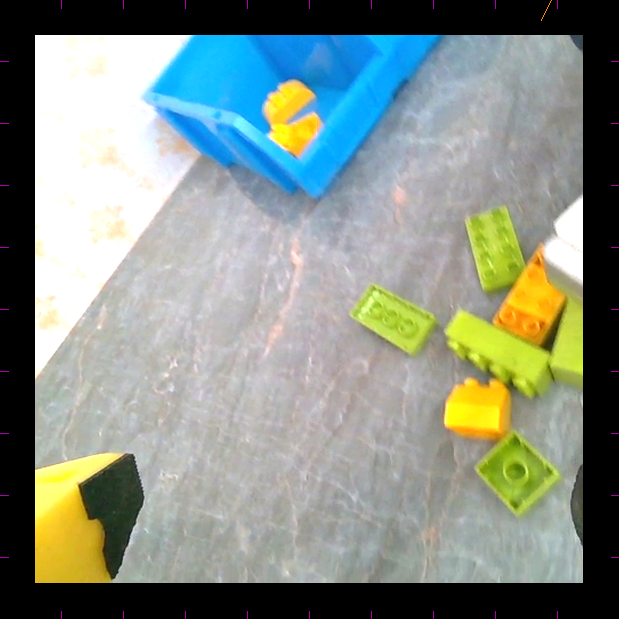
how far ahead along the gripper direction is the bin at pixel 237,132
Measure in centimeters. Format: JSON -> {"result_cm": 33.9}
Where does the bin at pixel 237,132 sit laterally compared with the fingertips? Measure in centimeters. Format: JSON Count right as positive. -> {"right_cm": -10.4}
